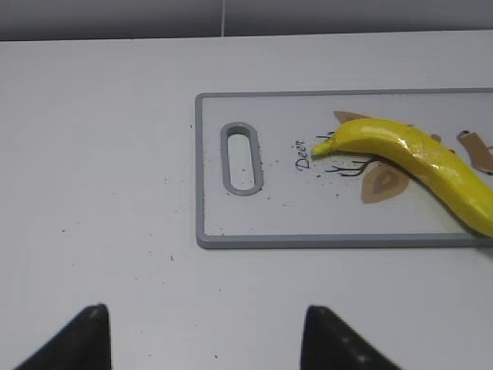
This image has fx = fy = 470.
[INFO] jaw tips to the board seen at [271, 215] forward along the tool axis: 31 cm
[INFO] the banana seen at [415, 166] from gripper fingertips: 40 cm
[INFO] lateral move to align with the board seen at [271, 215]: 7 cm to the right
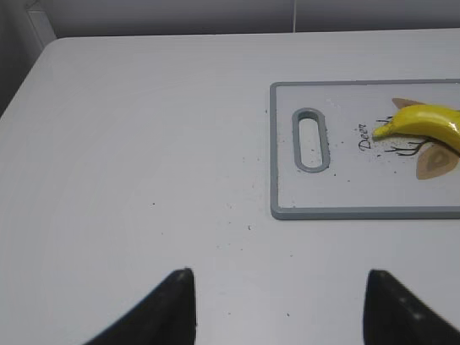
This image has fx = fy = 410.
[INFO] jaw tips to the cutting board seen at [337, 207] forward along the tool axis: 29 cm
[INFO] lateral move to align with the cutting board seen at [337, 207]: 6 cm to the right
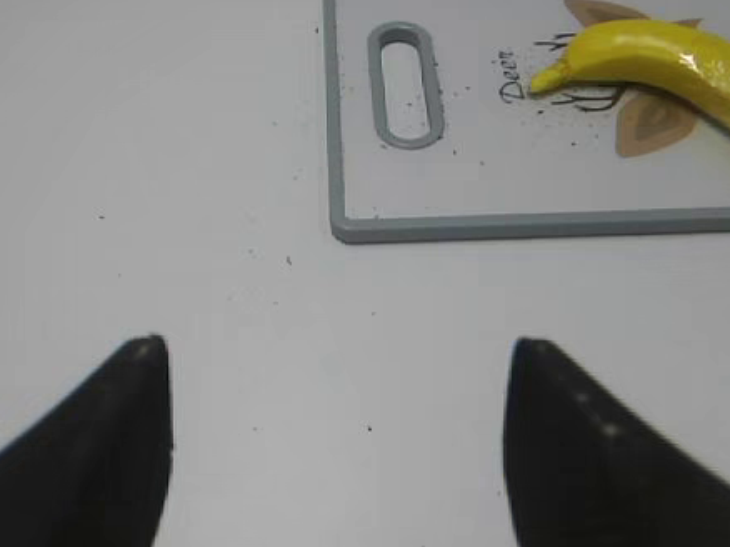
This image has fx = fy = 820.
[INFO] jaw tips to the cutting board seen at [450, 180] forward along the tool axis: 31 cm
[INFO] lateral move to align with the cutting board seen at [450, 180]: 7 cm to the right
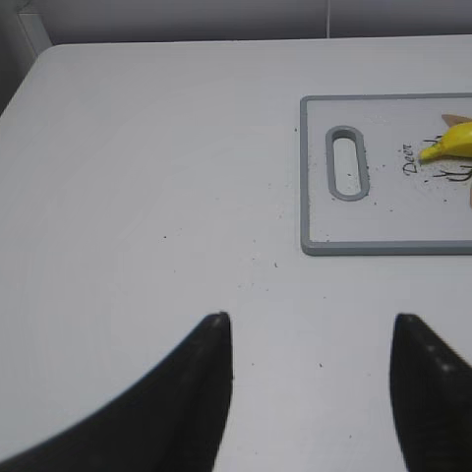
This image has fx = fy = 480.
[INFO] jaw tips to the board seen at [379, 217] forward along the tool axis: 32 cm
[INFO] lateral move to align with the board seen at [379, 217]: 7 cm to the right
